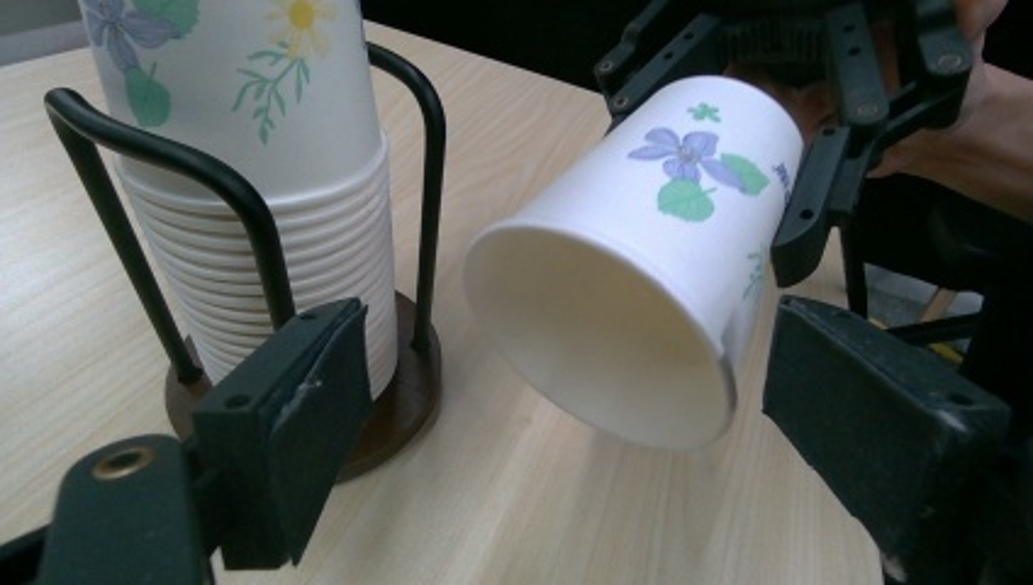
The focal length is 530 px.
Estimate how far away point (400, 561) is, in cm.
18.0
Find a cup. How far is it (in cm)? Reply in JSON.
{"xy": [615, 274], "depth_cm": 9.8}
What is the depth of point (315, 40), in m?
0.119
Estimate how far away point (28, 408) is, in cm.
19.6
